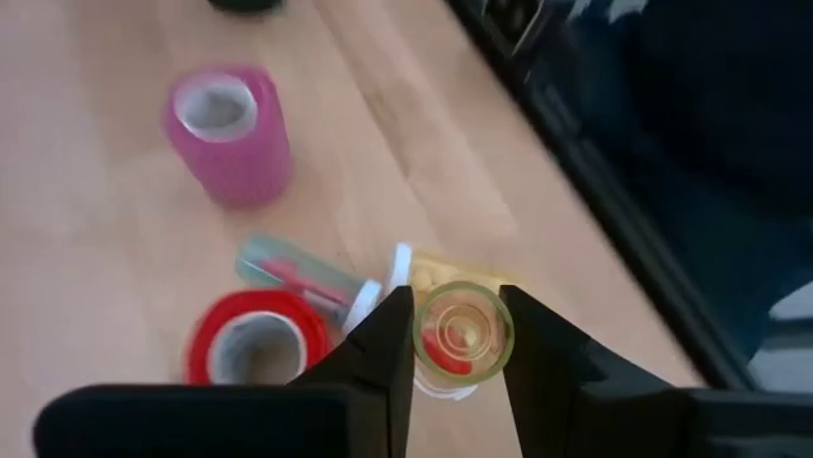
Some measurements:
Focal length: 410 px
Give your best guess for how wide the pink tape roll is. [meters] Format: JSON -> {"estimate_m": 0.045}
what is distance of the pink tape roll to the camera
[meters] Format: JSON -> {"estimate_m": 0.174}
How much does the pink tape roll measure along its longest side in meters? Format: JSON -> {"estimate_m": 0.065}
